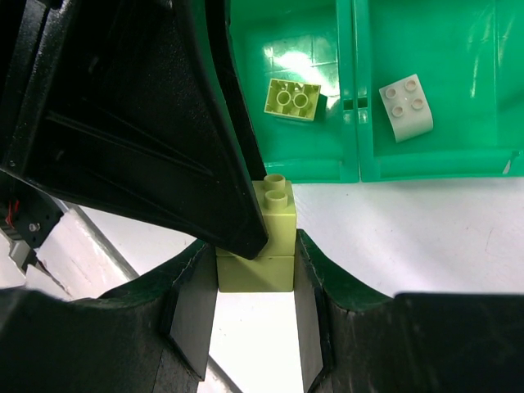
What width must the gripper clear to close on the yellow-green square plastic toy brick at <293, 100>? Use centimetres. 3.2 cm.
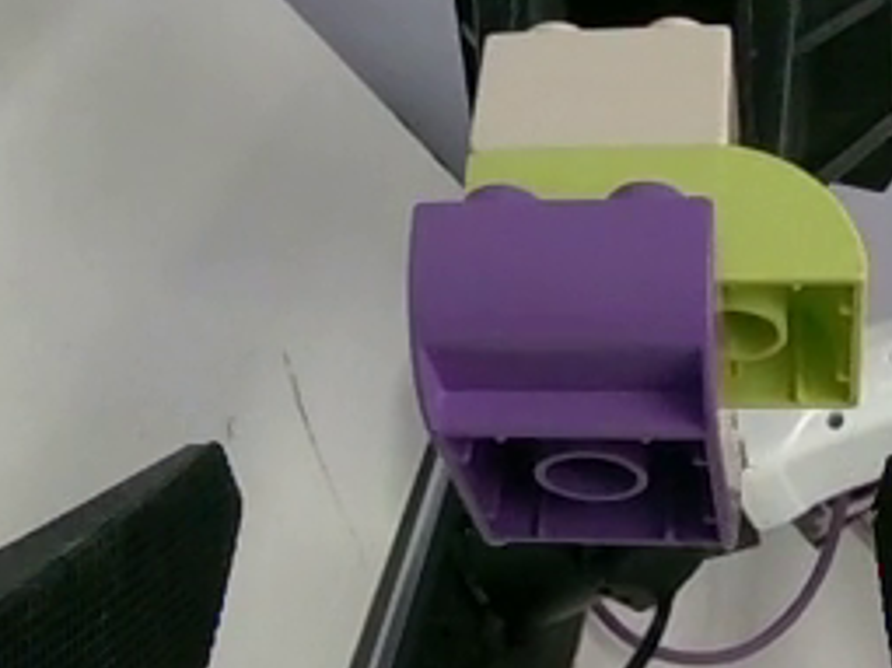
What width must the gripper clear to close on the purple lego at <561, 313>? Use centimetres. 3.3 cm.
